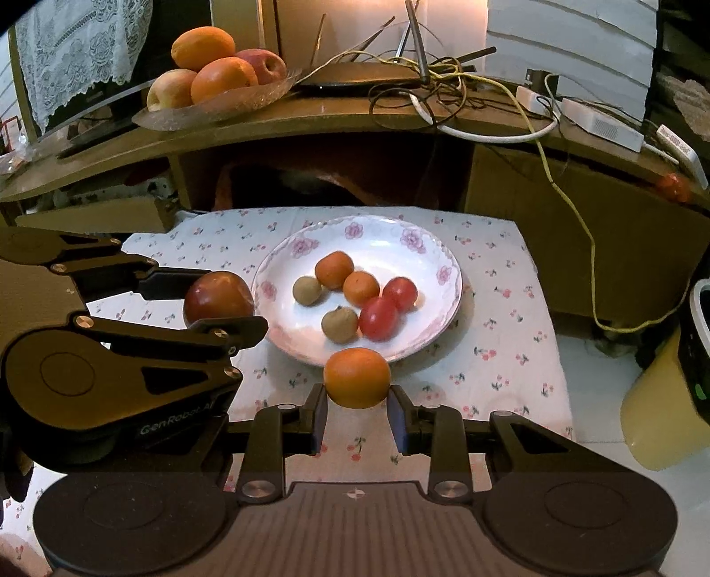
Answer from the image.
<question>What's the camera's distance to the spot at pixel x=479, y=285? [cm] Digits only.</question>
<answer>30.7</answer>
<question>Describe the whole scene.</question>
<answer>A table covered with a white patterned cloth holds a floral dish of small red, orange and greenish-brown fruits, with two black grippers each holding a fruit in front. Behind it, a curved wooden desk carries a bowl of larger fruits, a dark device with antennas and a tangle of cables. A yellow bin stands on the tiled floor at the right.</answer>
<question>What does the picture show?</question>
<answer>Two black grippers hold round fruits near a dish of small fruits on a table with a patterned cloth.</answer>
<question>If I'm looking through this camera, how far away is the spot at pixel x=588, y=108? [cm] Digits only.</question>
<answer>35.1</answer>
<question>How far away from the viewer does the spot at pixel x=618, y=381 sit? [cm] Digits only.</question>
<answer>50.9</answer>
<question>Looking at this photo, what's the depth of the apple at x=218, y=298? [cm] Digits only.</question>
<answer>16.4</answer>
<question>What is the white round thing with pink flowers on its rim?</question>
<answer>It is a shallow dish holding several small round fruits.</answer>
